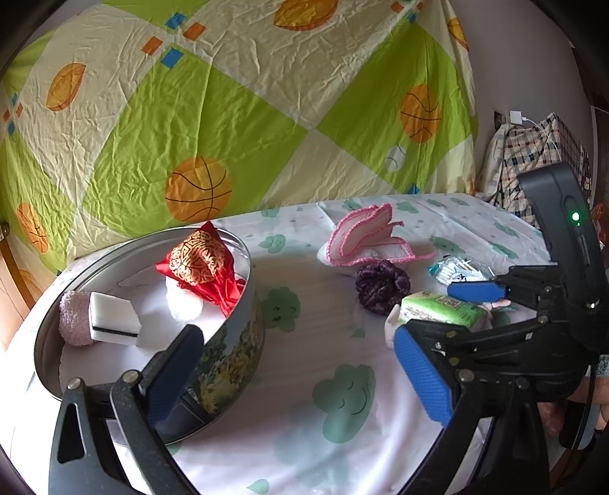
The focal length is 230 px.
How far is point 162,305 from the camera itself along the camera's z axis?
242 millimetres

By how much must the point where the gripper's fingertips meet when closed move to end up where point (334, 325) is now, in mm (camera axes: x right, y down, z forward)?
(34, 25, 76)

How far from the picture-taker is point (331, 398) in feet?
0.472

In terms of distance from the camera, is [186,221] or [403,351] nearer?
[403,351]

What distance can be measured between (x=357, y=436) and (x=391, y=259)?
183 millimetres

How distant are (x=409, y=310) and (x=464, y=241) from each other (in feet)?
0.794

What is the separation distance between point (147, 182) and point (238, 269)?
32.5 centimetres

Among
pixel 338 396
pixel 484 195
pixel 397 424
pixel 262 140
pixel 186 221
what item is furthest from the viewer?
pixel 484 195

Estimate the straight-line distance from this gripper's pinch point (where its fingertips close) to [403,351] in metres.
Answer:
0.062

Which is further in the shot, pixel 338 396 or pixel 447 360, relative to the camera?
pixel 338 396

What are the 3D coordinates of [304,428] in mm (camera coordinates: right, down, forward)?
(4, 112, 126)

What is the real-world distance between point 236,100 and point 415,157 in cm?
43.4

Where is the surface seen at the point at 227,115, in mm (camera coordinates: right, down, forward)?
(-131, -270, 357)

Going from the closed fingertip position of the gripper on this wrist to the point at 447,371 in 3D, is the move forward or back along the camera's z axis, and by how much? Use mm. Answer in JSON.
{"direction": "back", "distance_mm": 64}

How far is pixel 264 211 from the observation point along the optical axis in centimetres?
47.8

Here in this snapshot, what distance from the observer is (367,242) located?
0.251 meters

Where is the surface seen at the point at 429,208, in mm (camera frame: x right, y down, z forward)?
(288, -113, 443)

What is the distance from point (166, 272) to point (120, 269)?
0.127m

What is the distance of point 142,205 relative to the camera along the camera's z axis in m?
0.403

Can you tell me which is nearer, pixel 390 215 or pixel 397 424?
pixel 397 424

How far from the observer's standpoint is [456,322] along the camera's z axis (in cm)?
13.6

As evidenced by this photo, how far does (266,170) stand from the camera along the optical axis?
1.464 ft

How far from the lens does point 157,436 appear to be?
44 mm

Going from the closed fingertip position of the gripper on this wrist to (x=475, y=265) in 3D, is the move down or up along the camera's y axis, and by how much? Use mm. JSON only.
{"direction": "up", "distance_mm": 29}

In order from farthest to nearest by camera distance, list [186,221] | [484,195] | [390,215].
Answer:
[484,195], [186,221], [390,215]

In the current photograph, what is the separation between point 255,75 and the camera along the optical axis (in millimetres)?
327

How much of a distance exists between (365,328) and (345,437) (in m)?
0.103
